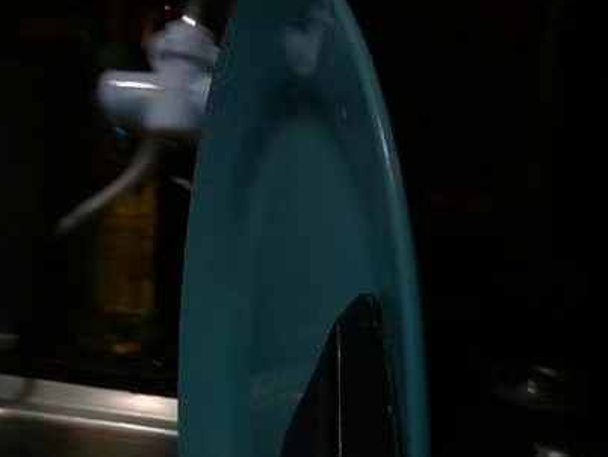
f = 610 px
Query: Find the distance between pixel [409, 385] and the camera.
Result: 7.1cm
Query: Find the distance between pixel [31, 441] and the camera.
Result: 45.0cm
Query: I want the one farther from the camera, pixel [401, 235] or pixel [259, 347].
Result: pixel [259, 347]
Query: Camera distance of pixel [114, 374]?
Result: 46.4cm
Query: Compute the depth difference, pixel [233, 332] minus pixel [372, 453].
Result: 14.0cm
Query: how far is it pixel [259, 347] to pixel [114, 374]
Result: 30.7cm
